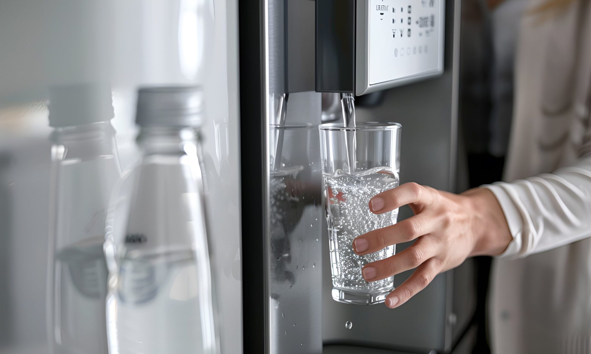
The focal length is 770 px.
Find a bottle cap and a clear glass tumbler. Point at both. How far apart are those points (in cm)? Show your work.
Bottle cap: at (170, 106), depth ≈ 44.6 cm
Clear glass tumbler: at (351, 196), depth ≈ 57.6 cm
Gap in the image plane ≈ 12.8 cm
Depth gap = 57.6 − 44.6 = 13.0 cm
Total distance = √(gap in the image plane² + depth gap²) = √(12.8² + 13.0²) = 18.2 cm
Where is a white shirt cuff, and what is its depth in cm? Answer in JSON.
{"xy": [509, 218], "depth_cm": 73.8}
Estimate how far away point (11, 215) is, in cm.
37.5
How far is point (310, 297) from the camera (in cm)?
64.1
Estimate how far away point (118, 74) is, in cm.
41.1
